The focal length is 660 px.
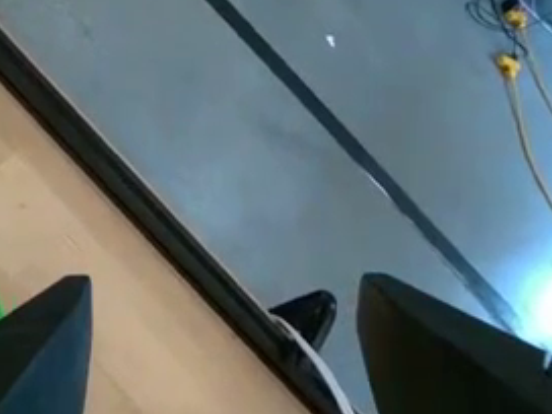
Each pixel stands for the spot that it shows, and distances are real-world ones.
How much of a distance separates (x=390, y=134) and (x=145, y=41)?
2.873ft

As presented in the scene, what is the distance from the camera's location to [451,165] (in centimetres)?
232.8

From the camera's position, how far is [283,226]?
5.842ft

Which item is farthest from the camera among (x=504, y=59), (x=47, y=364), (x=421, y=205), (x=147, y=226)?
(x=504, y=59)

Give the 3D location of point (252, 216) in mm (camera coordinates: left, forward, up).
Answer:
(67, 1732, -23)

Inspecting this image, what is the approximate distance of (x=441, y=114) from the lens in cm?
240.6

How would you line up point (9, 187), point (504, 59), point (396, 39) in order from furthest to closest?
1. point (504, 59)
2. point (396, 39)
3. point (9, 187)

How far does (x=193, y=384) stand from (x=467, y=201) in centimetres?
195.9

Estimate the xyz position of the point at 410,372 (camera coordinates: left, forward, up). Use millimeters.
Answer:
(-17, 92, -22)

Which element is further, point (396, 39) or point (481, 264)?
point (396, 39)

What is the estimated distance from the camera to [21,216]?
44.2cm

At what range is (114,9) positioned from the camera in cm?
169.6

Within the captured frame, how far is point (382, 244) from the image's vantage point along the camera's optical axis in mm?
1983

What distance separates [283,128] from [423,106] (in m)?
0.663

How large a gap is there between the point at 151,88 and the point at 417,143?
38.40 inches

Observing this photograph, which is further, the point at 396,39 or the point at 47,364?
the point at 396,39

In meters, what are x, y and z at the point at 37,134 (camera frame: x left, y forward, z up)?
(0.178, 0.471, 0.054)

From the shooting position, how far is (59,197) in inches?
18.29

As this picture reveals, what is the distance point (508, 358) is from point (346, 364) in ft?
5.356

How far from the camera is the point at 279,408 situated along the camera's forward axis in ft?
1.691

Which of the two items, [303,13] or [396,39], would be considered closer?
[303,13]

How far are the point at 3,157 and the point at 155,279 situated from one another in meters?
0.143

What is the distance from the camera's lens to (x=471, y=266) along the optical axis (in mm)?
2199
